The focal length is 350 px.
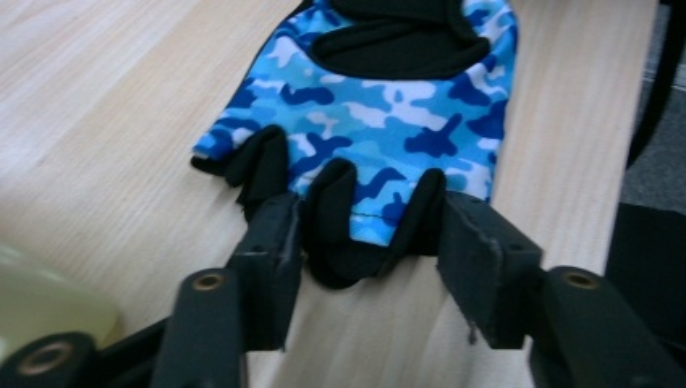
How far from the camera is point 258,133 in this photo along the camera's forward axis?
0.394ft

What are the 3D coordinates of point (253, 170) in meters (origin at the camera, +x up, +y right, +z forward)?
(0.007, -0.028, 0.110)

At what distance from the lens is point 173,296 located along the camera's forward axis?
10.8 cm

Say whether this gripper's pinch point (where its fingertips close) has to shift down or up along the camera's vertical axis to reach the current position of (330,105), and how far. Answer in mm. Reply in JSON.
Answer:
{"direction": "up", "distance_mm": 39}

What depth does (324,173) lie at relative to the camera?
0.321 feet

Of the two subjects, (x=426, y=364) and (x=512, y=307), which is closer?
(x=512, y=307)

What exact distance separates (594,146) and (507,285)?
0.092 m

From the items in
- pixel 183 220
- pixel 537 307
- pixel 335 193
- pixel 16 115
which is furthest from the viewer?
pixel 16 115

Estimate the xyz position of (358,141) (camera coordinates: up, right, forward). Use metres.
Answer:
(0.018, 0.005, 0.121)

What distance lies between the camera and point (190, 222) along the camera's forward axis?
0.118 m

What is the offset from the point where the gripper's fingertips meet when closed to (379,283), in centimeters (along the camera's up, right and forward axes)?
(-2.0, 0.2, -0.5)

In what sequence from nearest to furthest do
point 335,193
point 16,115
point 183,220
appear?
point 335,193, point 183,220, point 16,115

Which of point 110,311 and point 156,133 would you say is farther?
point 156,133

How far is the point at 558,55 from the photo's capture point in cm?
14.5

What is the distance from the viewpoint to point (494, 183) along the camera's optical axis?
0.397ft

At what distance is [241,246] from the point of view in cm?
7.1

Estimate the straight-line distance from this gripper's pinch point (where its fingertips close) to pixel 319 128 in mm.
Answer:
37

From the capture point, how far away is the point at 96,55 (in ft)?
0.498

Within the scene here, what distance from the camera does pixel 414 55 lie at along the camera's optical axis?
0.136 metres

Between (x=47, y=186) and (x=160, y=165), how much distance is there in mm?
40

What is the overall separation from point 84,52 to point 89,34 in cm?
1.1

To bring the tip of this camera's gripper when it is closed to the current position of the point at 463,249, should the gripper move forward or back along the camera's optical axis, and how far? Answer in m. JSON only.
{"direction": "back", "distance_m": 0.034}

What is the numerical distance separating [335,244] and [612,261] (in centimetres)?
21.1

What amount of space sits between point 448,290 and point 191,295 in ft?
0.233

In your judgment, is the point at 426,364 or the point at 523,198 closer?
the point at 426,364

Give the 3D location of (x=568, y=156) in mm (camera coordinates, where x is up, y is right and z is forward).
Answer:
(14, 81, 125)
